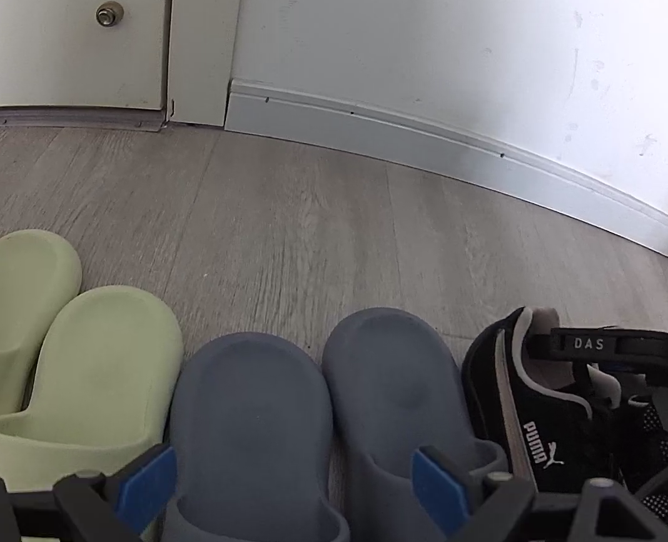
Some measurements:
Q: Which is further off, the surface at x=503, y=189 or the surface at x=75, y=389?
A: the surface at x=503, y=189
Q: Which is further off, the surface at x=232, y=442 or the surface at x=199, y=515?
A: the surface at x=232, y=442
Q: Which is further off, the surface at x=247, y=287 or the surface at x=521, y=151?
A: the surface at x=521, y=151
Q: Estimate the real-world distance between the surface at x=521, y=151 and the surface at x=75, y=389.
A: 21.1 inches
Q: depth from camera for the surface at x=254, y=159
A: 19.4 inches
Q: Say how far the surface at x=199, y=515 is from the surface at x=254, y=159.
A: 14.7 inches
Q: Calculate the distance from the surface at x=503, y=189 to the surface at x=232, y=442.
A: 18.7 inches
